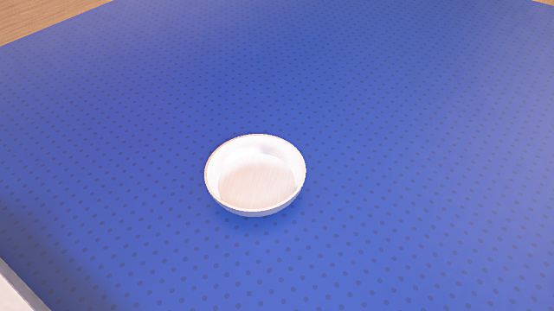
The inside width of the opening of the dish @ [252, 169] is 7 centimeters.
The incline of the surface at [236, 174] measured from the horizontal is 0°.
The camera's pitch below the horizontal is 47°.
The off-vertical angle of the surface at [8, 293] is 90°.
